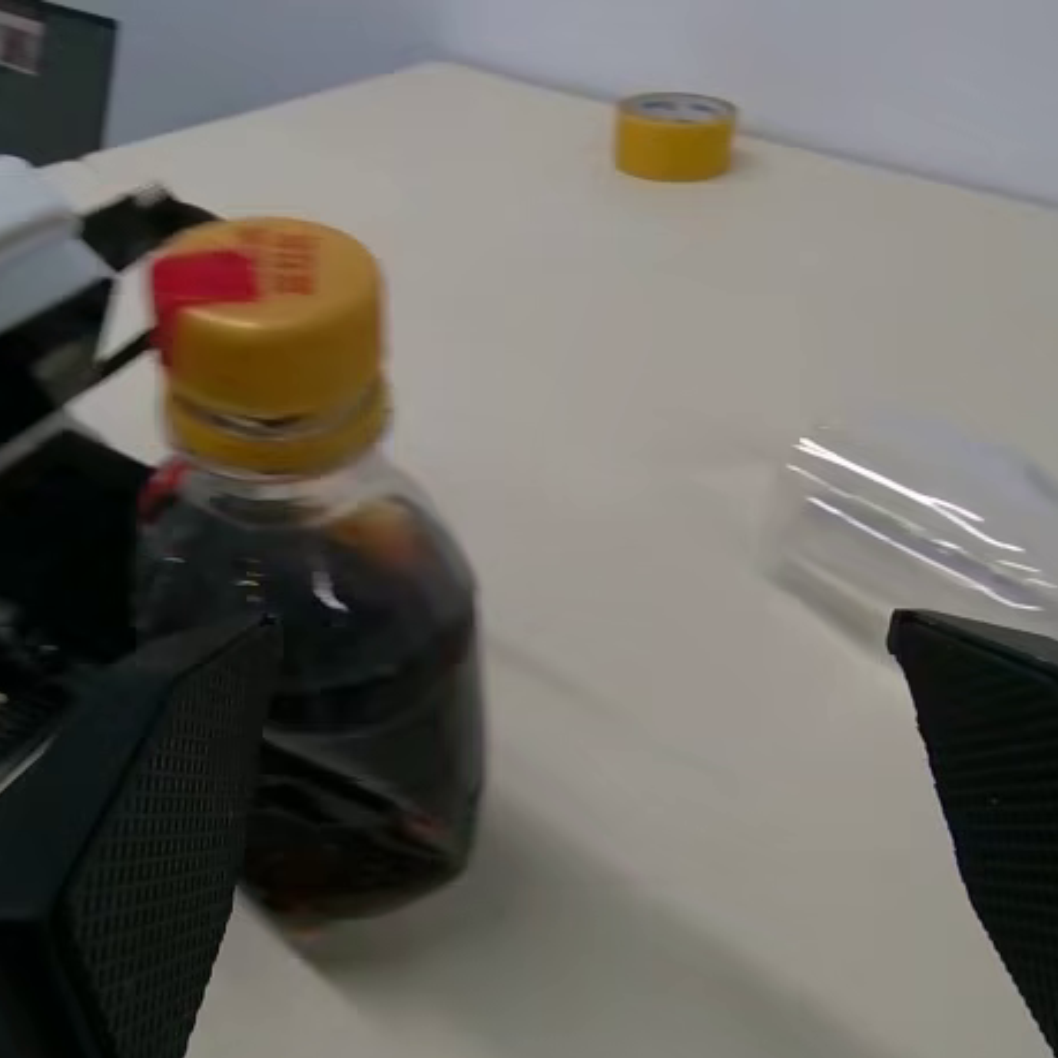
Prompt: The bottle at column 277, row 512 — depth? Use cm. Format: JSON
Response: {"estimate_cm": 13.7}

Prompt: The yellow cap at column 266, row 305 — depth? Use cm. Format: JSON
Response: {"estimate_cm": 11.9}

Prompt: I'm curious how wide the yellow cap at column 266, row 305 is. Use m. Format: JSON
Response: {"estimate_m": 0.030}

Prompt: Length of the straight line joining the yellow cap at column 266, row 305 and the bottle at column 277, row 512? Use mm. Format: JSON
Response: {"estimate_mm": 32}

